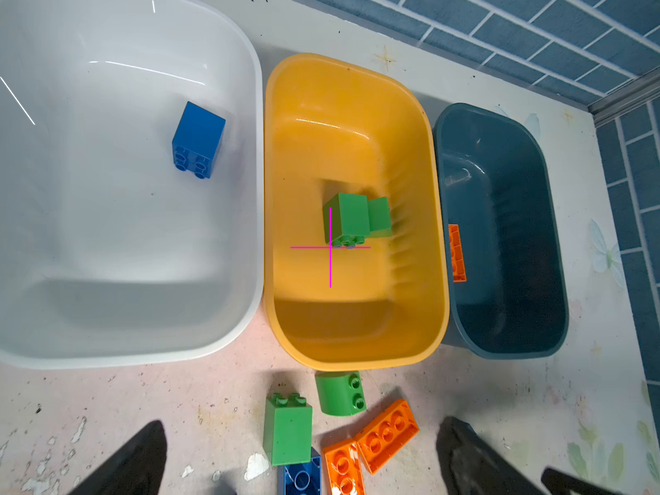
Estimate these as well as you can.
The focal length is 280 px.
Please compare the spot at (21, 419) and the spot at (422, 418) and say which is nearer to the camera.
the spot at (21, 419)
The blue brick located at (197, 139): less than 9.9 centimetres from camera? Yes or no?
no
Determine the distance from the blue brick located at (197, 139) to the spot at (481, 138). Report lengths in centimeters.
31.9 centimetres
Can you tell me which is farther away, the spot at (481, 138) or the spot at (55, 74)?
the spot at (481, 138)
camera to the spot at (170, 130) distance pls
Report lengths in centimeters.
23.6 centimetres
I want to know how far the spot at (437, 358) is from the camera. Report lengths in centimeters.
31.6 centimetres
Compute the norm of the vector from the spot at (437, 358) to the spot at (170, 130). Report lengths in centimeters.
34.4 centimetres
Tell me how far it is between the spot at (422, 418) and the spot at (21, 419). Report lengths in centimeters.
33.7 centimetres
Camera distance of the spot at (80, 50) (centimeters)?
21.1 centimetres
